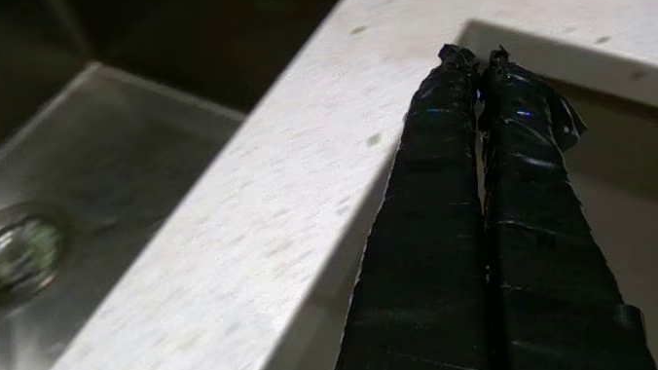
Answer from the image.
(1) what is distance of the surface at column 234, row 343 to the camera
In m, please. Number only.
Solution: 0.346
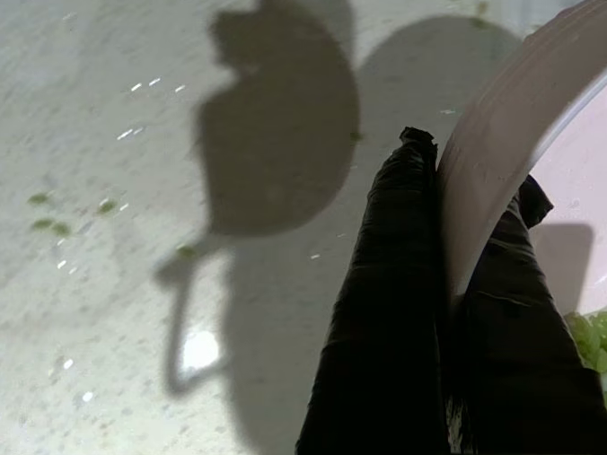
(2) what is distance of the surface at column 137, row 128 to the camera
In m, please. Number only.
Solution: 0.323
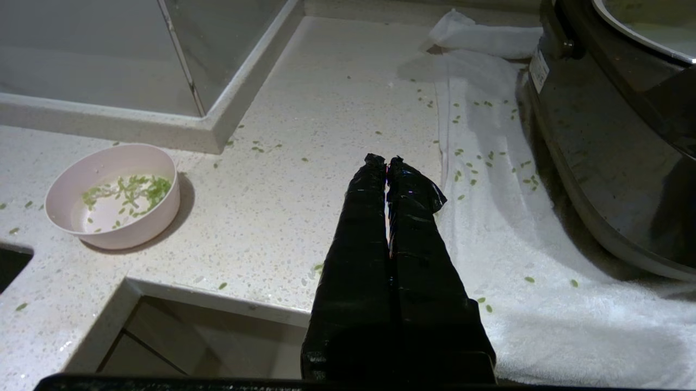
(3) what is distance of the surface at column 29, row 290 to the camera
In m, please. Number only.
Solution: 0.328
